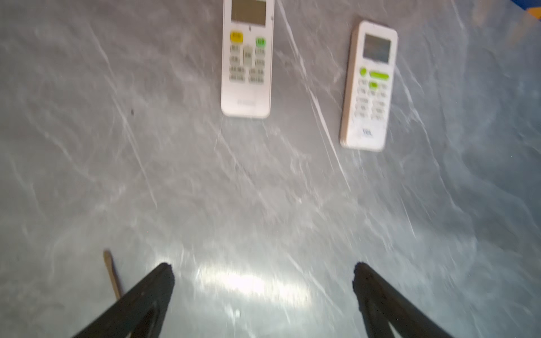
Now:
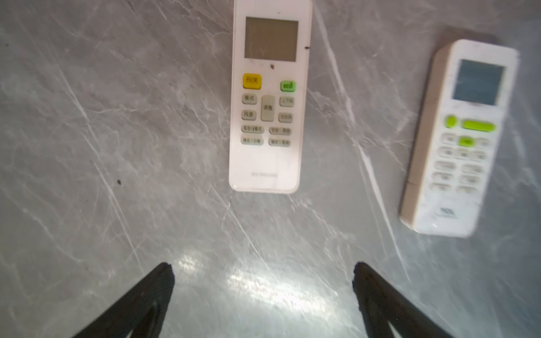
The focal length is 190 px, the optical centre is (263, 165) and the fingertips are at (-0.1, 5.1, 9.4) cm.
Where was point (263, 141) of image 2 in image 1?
[245, 79]
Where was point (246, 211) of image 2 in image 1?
[233, 137]
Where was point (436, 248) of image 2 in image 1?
[365, 165]
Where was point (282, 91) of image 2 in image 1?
[257, 44]
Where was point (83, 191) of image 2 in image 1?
[101, 119]
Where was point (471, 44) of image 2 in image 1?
[370, 24]
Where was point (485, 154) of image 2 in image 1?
[385, 94]
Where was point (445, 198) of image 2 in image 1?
[364, 122]
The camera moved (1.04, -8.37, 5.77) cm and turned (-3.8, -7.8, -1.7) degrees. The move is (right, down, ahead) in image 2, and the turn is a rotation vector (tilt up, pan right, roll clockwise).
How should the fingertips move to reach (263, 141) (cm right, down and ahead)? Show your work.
Match in image 1: (245, 79)
Lens distortion: small, but non-square pixels can throw off triangulation
Depth ≈ 14.2 cm
Right of the camera = (x - centre x) · depth / focal length = (263 - 263) · 14.2 / 190 = 0.0 cm
Down from the camera = (y - centre y) · depth / focal length = (141 - 165) · 14.2 / 190 = -1.8 cm
Offset = (right, down, depth) - fingertips = (0.0, -1.8, 14.2) - (-0.1, 5.1, 9.4) = (0.1, -6.9, 4.8) cm
If I closed now, would that point be between the fingertips? no
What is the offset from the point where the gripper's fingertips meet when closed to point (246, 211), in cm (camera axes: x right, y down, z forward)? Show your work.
Match in image 1: (233, 137)
Lens distortion: small
Without the rotation = (233, 137) rotated by (3.8, 7.8, 1.7) degrees = (260, 124)
Disparity in y = 124 - 211 = -87 px
Pixels from centre = 124 - 165 = -41 px
Depth = (focal length · move down - pixels from centre · move ahead) / disparity = (190 · (-8.37) - (-41) · 5.77) / (-87) = (-1590.3 - (-236.57)) / (-87) = -1353.73 / (-87) = 15.6 cm
Right of the camera ≈ -1.4 cm
Down from the camera ≈ 3.5 cm
Offset = (right, down, depth) - fingertips = (-1.4, 3.5, 15.6) - (-0.1, 5.1, 9.4) = (-1.3, -1.6, 6.2) cm
If I closed now, would that point be between the fingertips? no
